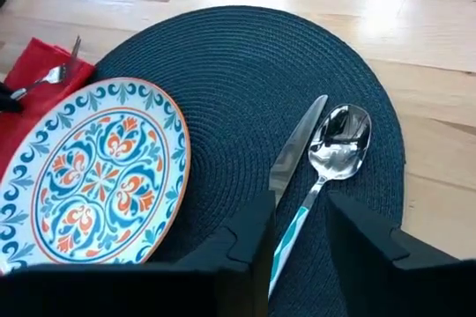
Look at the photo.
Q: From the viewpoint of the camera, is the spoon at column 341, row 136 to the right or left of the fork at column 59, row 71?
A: right
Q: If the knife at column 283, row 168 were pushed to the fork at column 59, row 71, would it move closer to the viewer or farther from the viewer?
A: farther
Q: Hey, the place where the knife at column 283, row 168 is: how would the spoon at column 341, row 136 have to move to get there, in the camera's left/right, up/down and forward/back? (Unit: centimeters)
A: left: 4.0 / down: 2.3 / forward: 3.0
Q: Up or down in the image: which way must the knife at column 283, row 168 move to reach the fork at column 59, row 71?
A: up
